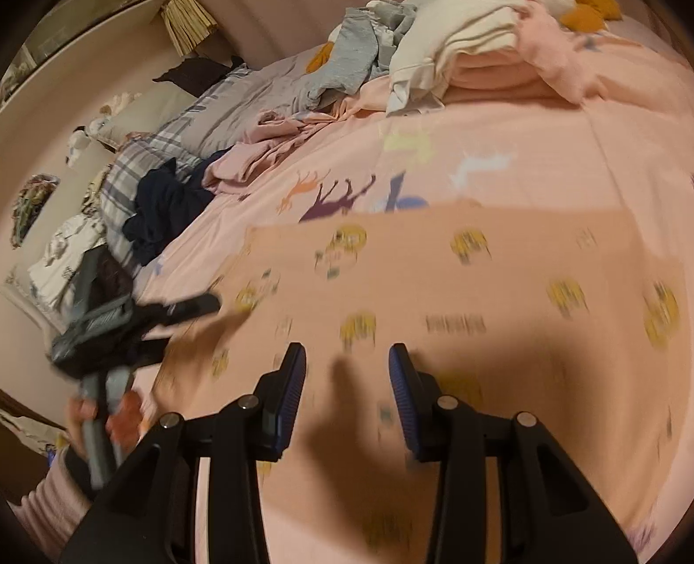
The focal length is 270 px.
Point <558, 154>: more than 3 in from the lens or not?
Yep.
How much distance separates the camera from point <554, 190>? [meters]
0.155 m.
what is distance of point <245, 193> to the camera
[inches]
15.9 in.
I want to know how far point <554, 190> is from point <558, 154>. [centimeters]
5.3 cm.
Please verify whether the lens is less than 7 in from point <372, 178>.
Nope.
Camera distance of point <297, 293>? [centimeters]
20.8 cm.
